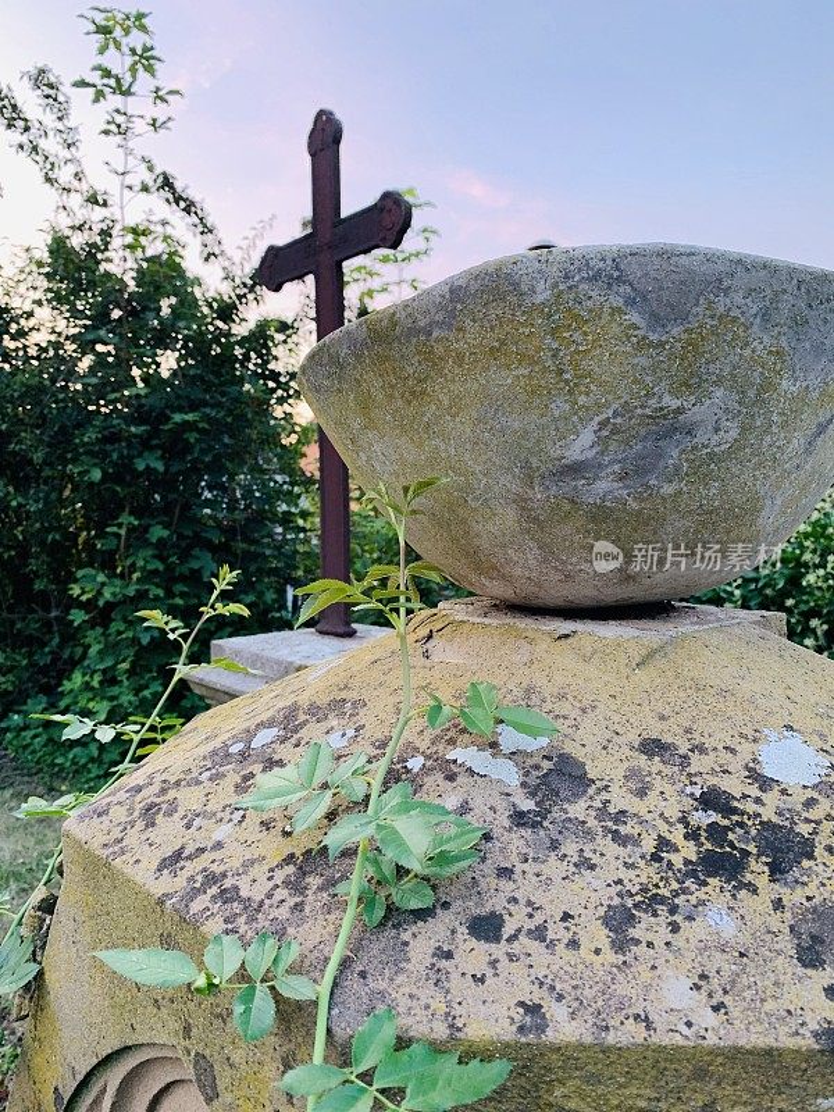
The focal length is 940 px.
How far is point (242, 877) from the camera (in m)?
0.528
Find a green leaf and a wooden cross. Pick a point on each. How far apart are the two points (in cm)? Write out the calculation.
Green leaf: at (150, 966), depth ≈ 45.7 cm
Wooden cross: at (331, 317), depth ≈ 193.4 cm
Offset across the image ≈ 68.8 cm
Depth offset = 193.4 - 45.7 = 147.7 cm
Distance = sqrt(offset across the image^2 + depth offset^2) = sqrt(68.8^2 + 147.7^2) = 162.9 cm
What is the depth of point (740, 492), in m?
0.629
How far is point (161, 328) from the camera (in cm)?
225.2
